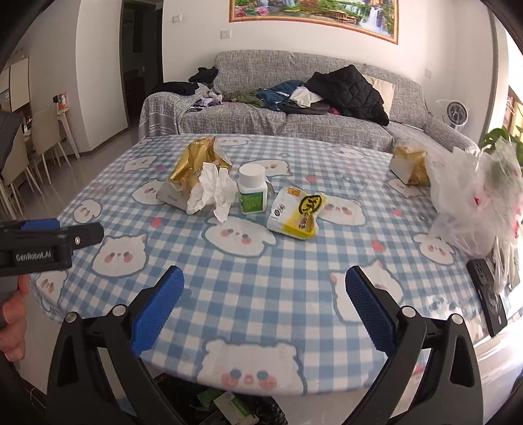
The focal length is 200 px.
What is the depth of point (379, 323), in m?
0.065
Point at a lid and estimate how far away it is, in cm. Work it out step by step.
Pixel: (251, 173)
Edges: (239, 175), (265, 175)
Size in the image = 265 - 239 = 26 px
True size ≈ 3.6 cm
Distance = focal length * true size / size in the image = 200 * 3.6 / 26 = 27.7 cm
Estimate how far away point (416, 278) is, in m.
0.221
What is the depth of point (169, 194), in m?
0.294
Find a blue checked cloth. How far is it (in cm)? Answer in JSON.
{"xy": [264, 317], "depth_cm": 19.1}
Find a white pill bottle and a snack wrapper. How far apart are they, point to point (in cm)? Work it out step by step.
White pill bottle: pixel (253, 189), depth ≈ 28.5 cm
Snack wrapper: pixel (295, 210), depth ≈ 31.6 cm
Gap in the image plane ≈ 6.9 cm
Depth gap = 31.6 - 28.5 = 3.1 cm
Total distance = sqrt(gap in the image plane^2 + depth gap^2) = sqrt(6.9^2 + 3.1^2) = 7.6 cm
